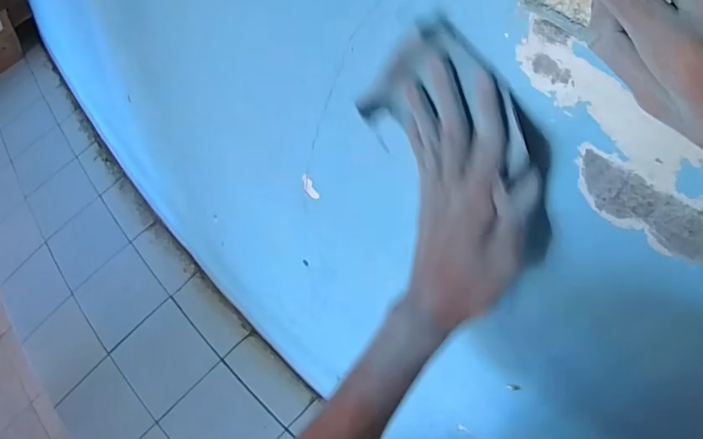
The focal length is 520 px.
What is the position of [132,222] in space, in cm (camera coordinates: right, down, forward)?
(-86.4, 1.5, 189.3)

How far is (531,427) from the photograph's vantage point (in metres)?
0.539

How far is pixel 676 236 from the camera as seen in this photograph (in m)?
0.233

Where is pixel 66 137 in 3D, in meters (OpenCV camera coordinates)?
(-1.399, -0.371, 2.187)

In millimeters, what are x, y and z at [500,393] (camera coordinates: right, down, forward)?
(159, 197, 538)

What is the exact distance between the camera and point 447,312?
1.045ft

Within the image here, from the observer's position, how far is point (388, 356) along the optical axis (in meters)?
0.331

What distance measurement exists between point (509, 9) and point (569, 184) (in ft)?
0.349

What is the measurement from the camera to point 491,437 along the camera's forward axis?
2.197 feet

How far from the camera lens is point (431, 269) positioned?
1.062ft

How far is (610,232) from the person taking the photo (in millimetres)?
272

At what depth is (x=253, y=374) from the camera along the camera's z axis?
1541 mm

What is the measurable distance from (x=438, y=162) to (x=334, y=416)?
0.181 m

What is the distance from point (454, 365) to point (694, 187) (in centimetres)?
42.1

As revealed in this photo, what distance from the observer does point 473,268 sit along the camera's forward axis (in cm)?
30.6
